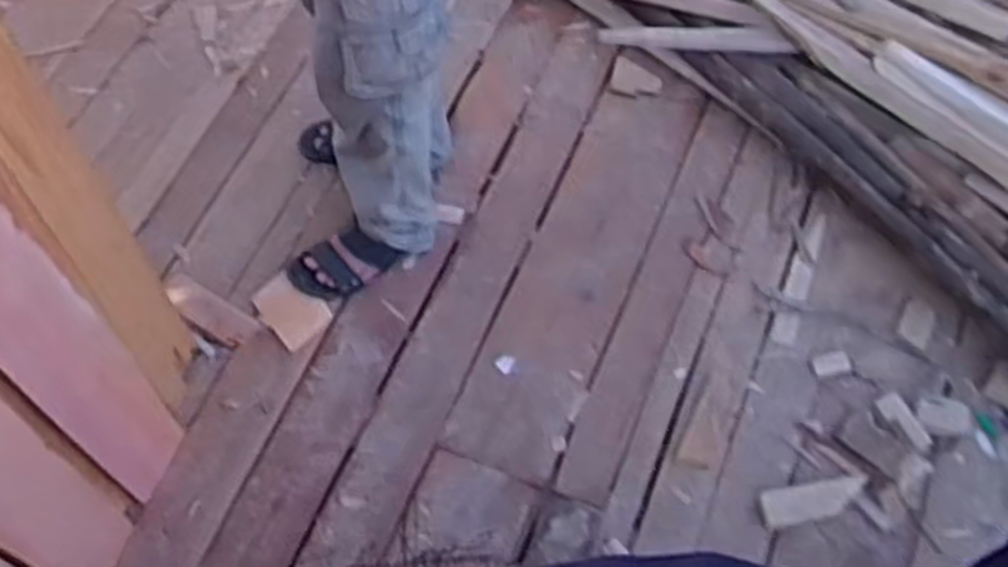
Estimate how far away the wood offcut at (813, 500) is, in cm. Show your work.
Opposite edges: (758, 502), (865, 484)
Actual size ≈ 16.9 cm
Size in the image = √((865 - 758)² + (502 - 484)²) = 109 px
Focal length ≈ 1030 px
Distance = focal length · actual size / size in the image = 1030 · 16.9 / 109 = 159.7 cm
